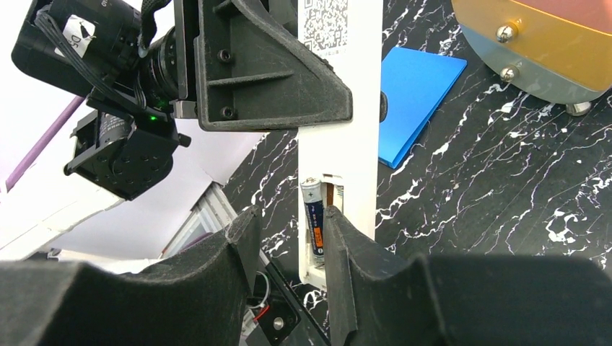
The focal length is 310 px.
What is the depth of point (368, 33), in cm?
12.8
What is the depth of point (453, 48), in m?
0.562
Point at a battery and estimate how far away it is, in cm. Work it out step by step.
Position in the image: (311, 185)
Opposite edges: (310, 178), (318, 260)
Apparent size = √((318 - 310)² + (260 - 178)²) = 82 px
Actual size ≈ 4.2 cm
Depth = focal length × actual size / apparent size = 310 × 4.2 / 82 = 15.9 cm
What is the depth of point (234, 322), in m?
0.095
